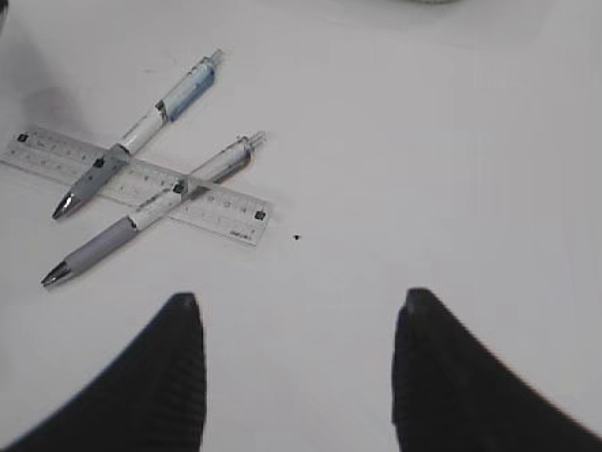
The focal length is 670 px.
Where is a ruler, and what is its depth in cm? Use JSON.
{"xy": [52, 155], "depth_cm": 39.1}
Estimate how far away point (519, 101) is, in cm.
42.8
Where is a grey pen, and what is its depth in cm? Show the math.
Location: (234, 158)
Opposite edges: (42, 284), (265, 137)
Span in the image = √((265 − 42)² + (284 − 137)²) = 267 px
Actual span ≈ 15.0 cm
Depth = focal length × actual span / span in the image = 670 × 15.0 / 267 = 37.6 cm
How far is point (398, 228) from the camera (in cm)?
38.0
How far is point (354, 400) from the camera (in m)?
0.331
